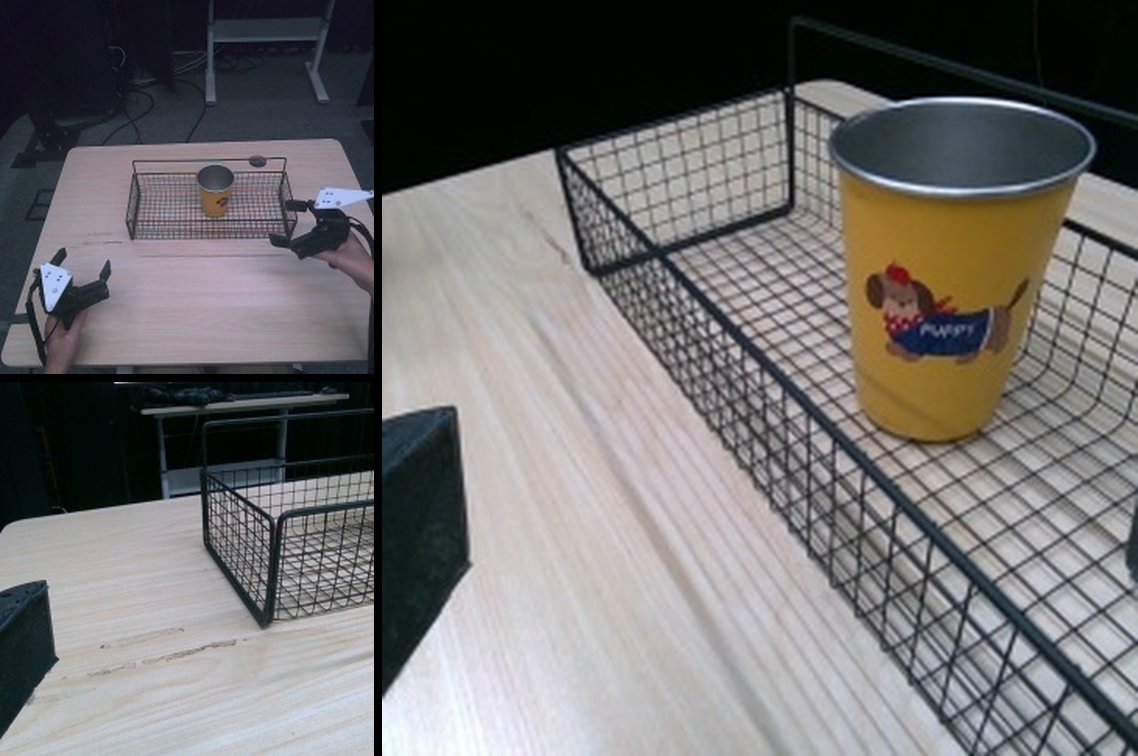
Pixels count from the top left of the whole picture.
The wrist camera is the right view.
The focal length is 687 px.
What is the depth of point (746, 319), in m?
0.359
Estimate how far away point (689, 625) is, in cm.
22.5
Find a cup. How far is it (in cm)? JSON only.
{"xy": [953, 263], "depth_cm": 21.5}
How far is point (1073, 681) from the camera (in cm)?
12.3
